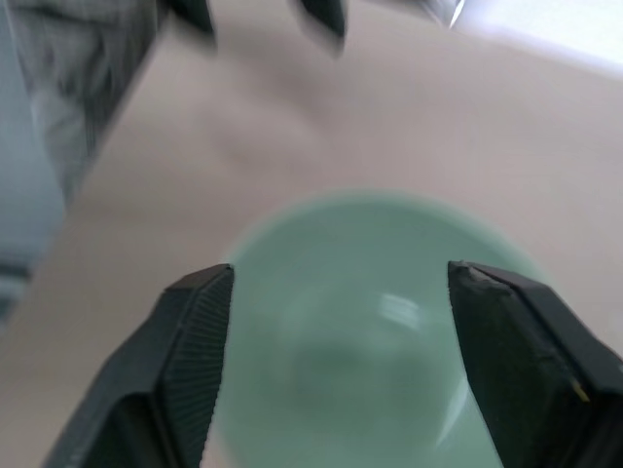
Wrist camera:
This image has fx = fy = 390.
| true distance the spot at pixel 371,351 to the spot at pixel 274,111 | 204 millimetres |
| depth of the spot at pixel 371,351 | 194 millimetres |
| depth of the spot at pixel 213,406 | 80 millimetres |
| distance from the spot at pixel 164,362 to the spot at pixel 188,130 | 243 millimetres |
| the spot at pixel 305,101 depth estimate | 325 millimetres |
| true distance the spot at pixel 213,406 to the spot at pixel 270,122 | 252 millimetres |
